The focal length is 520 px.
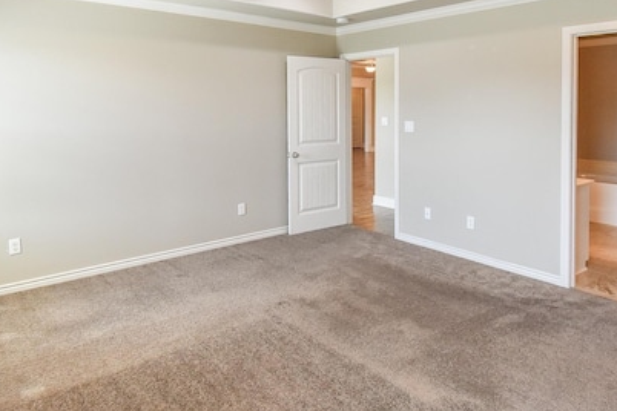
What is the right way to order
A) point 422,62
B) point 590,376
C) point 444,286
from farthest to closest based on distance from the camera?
point 422,62 > point 444,286 > point 590,376

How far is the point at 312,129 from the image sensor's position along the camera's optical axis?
19.3 feet

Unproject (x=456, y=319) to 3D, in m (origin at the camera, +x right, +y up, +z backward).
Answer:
(1.01, -0.78, -3.51)

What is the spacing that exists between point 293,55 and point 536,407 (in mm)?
4364

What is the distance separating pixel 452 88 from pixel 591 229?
8.61 ft

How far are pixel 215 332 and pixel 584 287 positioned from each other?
292 cm

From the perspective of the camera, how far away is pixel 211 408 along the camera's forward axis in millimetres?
2545

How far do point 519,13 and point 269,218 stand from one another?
3211 mm

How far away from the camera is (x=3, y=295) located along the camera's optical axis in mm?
4196

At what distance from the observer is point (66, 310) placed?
3856 mm

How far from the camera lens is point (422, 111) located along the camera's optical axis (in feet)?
17.1

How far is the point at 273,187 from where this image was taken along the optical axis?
5780mm

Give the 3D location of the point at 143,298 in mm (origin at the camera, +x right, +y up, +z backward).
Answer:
(-1250, -706, -4055)

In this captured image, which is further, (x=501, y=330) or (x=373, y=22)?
(x=373, y=22)

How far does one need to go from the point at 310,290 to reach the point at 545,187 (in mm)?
2118

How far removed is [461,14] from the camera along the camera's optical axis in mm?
4724

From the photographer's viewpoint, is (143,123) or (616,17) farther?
(143,123)

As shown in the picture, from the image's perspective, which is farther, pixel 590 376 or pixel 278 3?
pixel 278 3

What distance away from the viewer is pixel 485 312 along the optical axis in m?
3.62

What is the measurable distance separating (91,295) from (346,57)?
3.78m

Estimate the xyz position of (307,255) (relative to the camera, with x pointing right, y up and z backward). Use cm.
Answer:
(0, -49, -511)

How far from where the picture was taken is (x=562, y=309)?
364 cm

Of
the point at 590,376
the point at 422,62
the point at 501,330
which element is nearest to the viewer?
the point at 590,376
